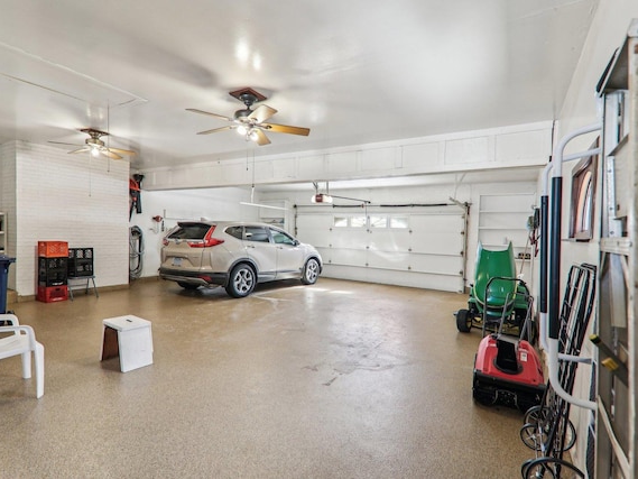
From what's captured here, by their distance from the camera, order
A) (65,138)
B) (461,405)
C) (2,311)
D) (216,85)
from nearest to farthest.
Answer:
(461,405) < (216,85) < (2,311) < (65,138)

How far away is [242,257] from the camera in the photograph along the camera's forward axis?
6.51m

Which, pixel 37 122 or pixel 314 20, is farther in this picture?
pixel 37 122

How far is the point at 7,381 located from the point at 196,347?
158 cm

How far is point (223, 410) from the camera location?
8.19 ft

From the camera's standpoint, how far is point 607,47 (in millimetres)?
1797

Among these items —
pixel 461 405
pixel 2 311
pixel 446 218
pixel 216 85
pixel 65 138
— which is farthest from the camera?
pixel 446 218

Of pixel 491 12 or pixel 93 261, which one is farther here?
pixel 93 261

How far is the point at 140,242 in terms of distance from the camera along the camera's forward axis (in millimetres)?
8233

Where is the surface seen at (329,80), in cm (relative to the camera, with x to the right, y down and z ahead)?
(9, -151, 320)

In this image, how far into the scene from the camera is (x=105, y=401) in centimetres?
257

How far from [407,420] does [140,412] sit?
75.9 inches

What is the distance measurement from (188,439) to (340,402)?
1.12m

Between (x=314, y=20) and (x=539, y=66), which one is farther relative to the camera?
(x=539, y=66)

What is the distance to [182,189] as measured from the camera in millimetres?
7502

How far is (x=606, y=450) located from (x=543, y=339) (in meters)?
0.49

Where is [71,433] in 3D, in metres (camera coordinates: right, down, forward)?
(-1.59, 1.25, 2.16)

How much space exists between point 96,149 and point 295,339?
410 centimetres

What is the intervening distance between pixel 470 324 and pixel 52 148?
7.72 meters

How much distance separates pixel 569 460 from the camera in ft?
7.05

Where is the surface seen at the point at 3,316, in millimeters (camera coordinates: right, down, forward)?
(-2440, 600, 2604)

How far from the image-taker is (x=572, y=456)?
6.94 ft

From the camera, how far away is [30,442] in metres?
2.06
